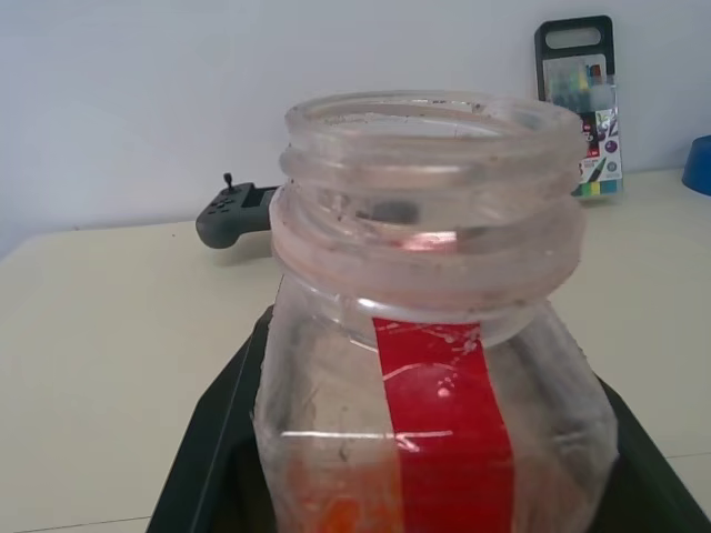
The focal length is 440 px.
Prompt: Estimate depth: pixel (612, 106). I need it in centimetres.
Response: about 47.3 centimetres

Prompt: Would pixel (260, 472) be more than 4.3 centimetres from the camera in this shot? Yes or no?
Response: yes

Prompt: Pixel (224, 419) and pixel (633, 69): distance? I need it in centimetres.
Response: about 62.4 centimetres

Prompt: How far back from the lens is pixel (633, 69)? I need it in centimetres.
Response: about 51.4 centimetres

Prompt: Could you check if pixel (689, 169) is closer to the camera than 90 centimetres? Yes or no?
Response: yes

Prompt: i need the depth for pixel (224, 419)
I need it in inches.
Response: about 2.5 inches

